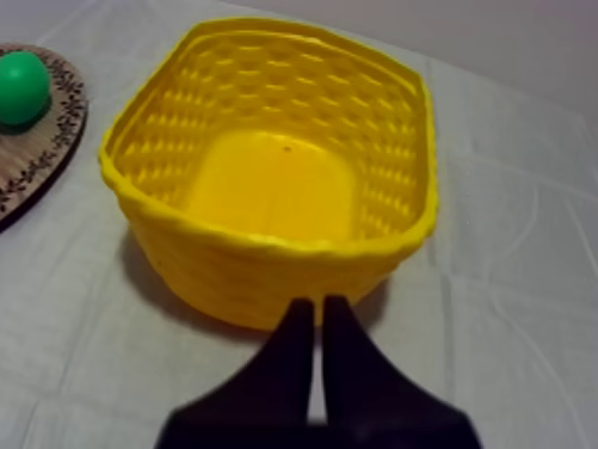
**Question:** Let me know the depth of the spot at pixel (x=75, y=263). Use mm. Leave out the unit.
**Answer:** 290

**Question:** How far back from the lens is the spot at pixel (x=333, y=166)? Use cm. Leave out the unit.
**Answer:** 39.8

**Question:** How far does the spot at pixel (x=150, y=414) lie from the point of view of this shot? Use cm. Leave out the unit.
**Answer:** 23.7

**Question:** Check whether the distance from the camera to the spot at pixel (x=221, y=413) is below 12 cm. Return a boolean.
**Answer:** True

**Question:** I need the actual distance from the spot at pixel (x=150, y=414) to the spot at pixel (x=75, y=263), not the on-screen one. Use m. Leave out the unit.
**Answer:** 0.118

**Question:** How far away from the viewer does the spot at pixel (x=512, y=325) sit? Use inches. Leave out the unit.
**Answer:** 12.8

